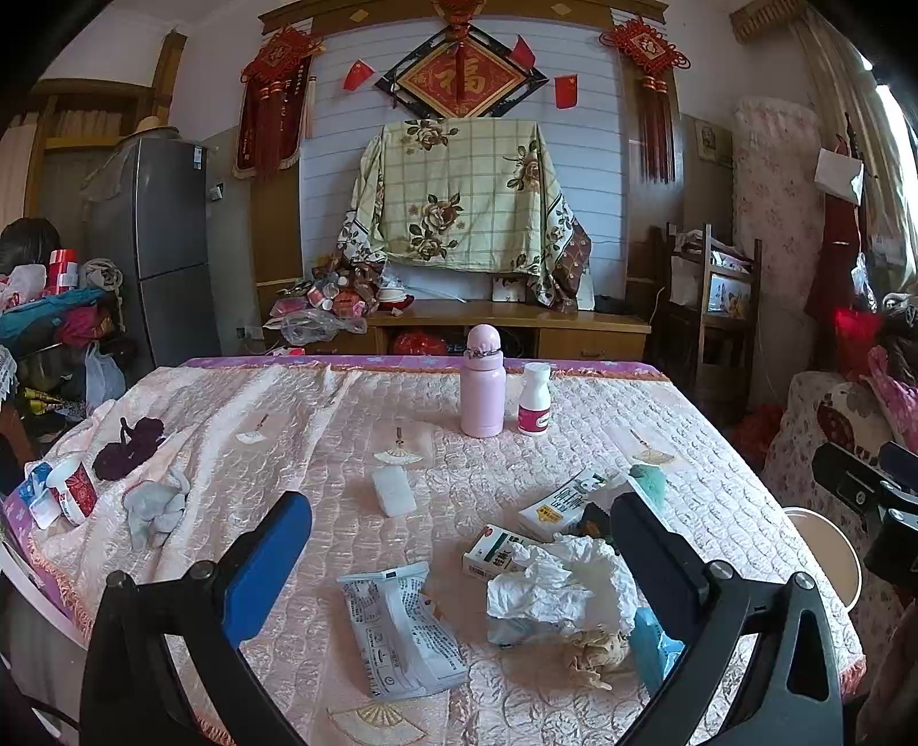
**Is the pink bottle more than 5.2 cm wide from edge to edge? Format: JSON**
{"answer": true}

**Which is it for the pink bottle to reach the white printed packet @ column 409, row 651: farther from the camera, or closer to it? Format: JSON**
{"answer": "closer"}

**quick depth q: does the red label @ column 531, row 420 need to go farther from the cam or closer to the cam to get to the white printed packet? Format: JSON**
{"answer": "closer"}

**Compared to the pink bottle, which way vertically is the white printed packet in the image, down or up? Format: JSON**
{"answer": "down"}

